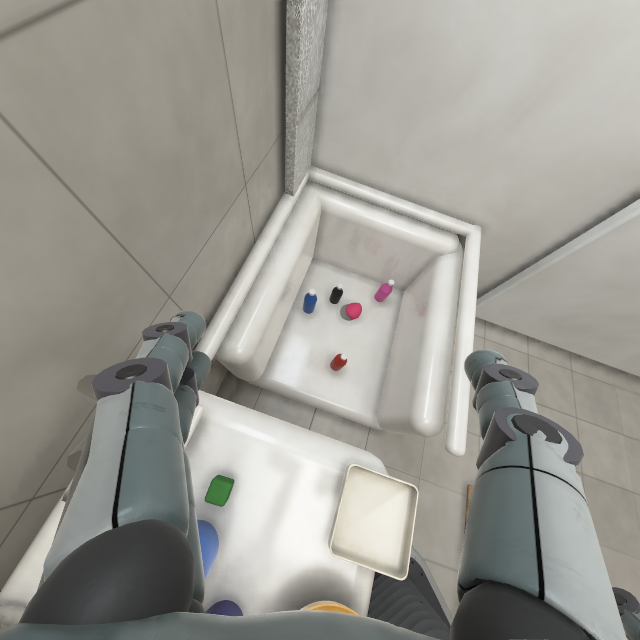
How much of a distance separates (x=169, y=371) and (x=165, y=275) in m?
0.533

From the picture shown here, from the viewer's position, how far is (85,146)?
0.297m

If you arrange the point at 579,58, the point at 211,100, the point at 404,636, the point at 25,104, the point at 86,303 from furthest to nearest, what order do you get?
the point at 579,58
the point at 211,100
the point at 86,303
the point at 25,104
the point at 404,636

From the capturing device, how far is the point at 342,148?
3.294 ft

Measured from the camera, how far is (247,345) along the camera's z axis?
82.0 centimetres

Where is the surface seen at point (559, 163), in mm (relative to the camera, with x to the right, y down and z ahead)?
(809, -529, 823)

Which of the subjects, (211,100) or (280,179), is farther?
(280,179)

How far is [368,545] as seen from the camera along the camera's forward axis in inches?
15.78

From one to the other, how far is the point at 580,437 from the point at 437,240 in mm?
1450

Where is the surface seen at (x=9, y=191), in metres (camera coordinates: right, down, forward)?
(-0.315, -0.130, 0.247)

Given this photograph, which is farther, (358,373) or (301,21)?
(358,373)

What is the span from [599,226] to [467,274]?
1.552 ft

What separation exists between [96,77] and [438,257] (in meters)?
1.211

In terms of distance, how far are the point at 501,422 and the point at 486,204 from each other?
1.250 meters

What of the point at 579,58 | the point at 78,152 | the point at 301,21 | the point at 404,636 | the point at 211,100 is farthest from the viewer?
the point at 579,58

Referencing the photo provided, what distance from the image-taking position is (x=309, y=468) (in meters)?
0.433

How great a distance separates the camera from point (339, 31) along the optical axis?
719 mm

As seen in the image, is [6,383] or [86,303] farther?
[86,303]

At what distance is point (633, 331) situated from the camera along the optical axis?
1.251 metres

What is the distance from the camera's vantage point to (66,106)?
0.874 ft

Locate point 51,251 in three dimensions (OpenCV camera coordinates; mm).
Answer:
(-332, -85, 301)

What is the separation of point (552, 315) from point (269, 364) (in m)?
1.550

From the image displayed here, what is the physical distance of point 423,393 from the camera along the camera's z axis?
88.9 centimetres
